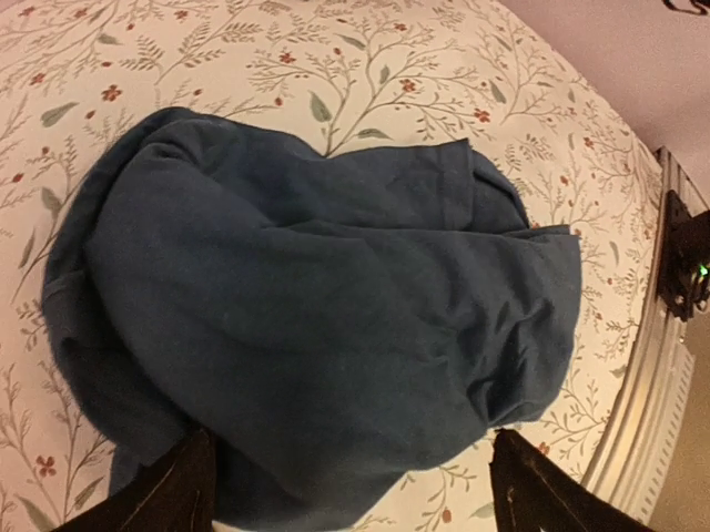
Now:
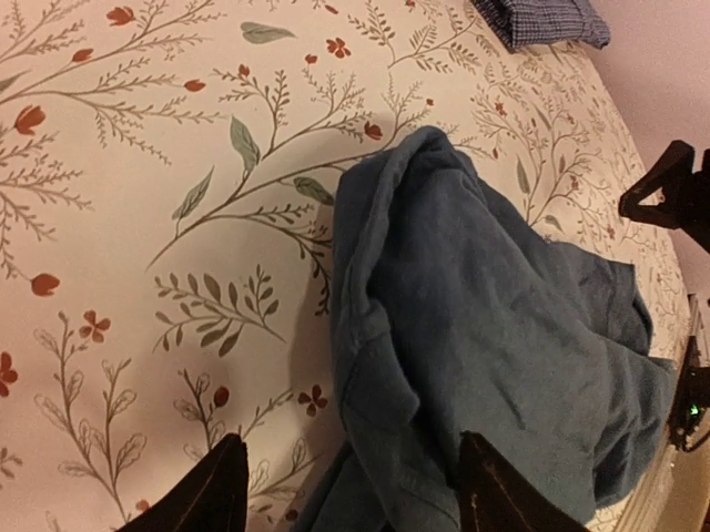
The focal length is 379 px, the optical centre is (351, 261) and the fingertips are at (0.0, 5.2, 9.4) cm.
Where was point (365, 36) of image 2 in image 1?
[135, 69]
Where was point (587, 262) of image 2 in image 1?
[402, 157]
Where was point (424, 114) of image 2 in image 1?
[191, 106]
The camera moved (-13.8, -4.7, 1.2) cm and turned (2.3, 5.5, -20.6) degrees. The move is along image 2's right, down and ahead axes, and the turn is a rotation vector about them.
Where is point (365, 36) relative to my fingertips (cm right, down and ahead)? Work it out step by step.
In image 1: (135, 69)
Lens distortion: too large to triangulate
Estimated depth ~ 21.6 cm
Right of the camera ~ 0.9 cm
Down from the camera ~ -14.6 cm
Offset = (right, down, depth) - fingertips = (0.9, -14.6, 21.6) - (0.0, 5.2, 9.4) = (0.9, -19.8, 12.2) cm
If I closed now, would that point be between the fingertips? no
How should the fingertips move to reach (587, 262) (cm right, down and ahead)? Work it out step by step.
In image 1: (402, 157)
Lens distortion: too large to triangulate
Estimated depth ~ 23.2 cm
Right of the camera ~ 16.6 cm
Down from the camera ~ 0.1 cm
Offset = (right, down, depth) - fingertips = (16.6, 0.1, 23.2) - (0.0, 5.2, 9.4) = (16.6, -5.1, 13.8) cm
If I closed now, would that point be between the fingertips? no
